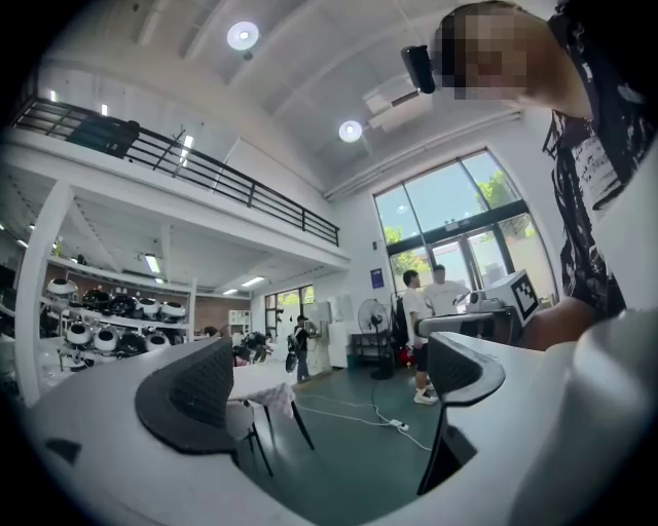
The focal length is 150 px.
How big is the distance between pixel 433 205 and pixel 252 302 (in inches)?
322.18

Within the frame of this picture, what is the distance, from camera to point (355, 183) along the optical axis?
4311mm

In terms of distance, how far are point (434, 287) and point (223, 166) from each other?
13.524ft

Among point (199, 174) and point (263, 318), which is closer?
point (199, 174)

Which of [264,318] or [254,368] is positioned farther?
[264,318]

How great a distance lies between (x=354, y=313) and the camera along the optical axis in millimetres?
3941

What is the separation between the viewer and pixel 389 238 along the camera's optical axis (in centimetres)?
401.6

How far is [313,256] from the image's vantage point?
3289 mm

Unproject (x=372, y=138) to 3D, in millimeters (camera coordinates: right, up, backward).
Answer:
(1085, 3543, -3637)

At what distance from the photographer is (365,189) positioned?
14.754ft

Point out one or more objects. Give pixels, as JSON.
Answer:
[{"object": "windows", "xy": [408, 261]}]

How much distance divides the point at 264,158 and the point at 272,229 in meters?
2.239

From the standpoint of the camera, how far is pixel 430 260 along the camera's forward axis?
10.777 feet

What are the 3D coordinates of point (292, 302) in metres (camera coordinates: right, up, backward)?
(-1.606, -1.509, -5.832)

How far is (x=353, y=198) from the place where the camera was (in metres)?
4.773

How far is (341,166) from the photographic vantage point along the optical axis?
4727 millimetres

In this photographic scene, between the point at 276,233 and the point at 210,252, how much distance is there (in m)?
1.760

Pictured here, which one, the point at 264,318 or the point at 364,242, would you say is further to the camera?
the point at 264,318
